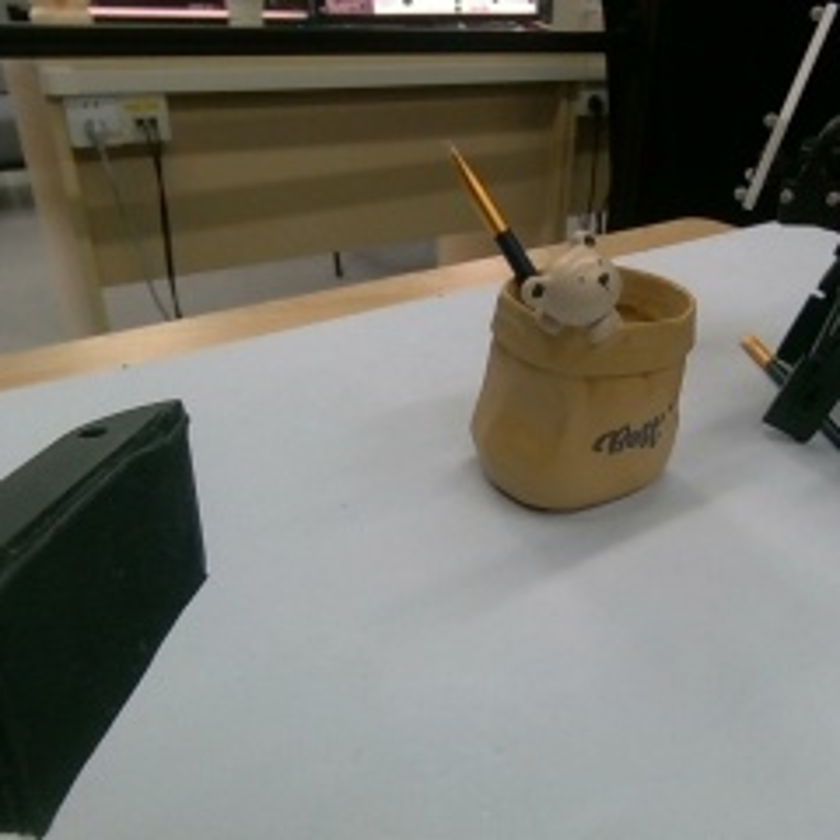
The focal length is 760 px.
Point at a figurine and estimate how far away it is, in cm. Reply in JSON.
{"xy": [572, 292], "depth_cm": 24.9}
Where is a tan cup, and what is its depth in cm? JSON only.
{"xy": [579, 397], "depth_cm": 27.3}
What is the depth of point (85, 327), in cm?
162.1
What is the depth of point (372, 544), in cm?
27.9
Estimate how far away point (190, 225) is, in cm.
153.9
